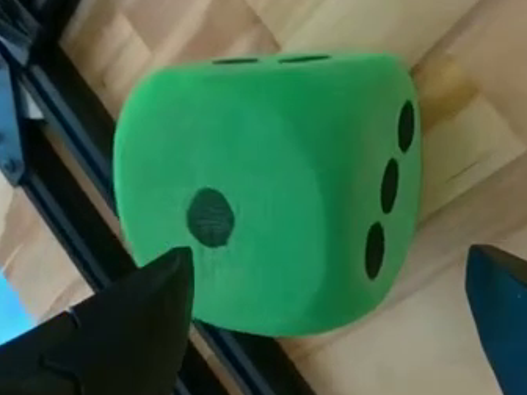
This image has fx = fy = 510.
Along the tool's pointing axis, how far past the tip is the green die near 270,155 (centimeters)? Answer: 2.5
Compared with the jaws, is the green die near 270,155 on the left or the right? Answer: left
